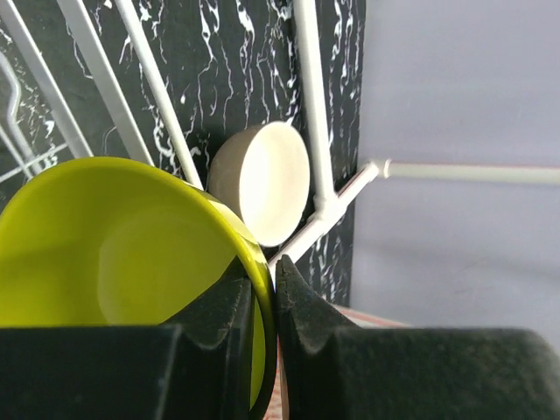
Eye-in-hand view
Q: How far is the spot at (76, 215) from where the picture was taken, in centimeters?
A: 14.3
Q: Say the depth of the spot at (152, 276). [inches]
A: 6.4
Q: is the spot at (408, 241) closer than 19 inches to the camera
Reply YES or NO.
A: NO
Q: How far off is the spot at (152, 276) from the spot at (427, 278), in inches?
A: 25.2
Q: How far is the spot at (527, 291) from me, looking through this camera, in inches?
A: 24.3
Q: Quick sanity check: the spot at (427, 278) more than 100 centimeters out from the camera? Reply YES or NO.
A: NO
